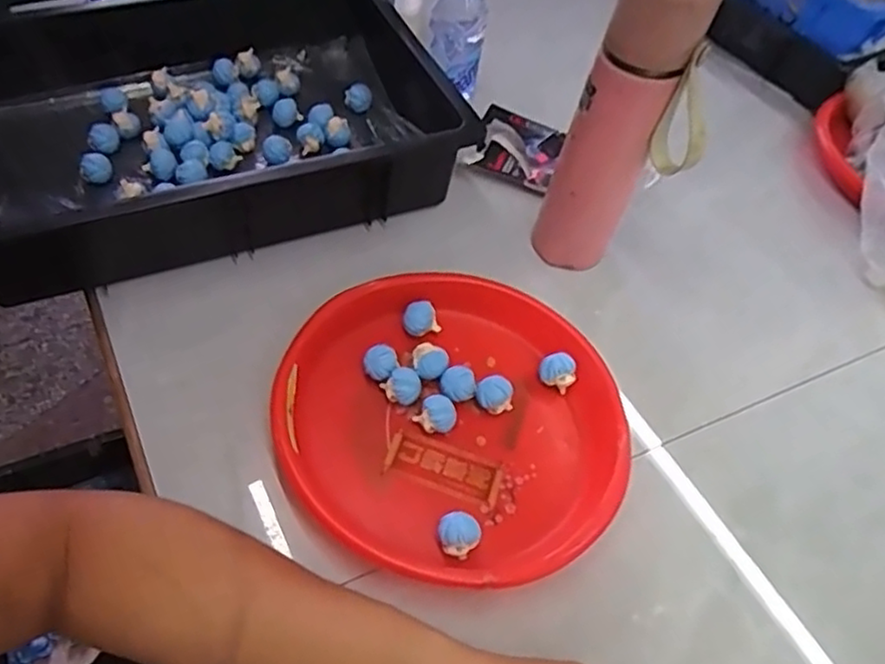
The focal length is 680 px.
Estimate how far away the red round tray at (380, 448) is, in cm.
50.7
